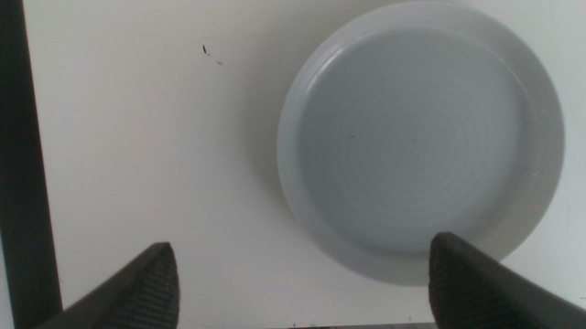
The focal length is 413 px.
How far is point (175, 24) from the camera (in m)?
0.272
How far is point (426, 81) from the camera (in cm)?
26.8
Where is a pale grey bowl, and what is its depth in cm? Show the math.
Location: (421, 137)
Edges: (281, 184), (555, 96)
Apparent size = sqrt((555 - 281)^2 + (184 - 96)^2) = 288 px
Real size ≈ 18.3 cm
Distance = focal length * real size / apparent size = 413 * 18.3 / 288 = 26.2 cm
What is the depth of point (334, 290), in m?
0.287
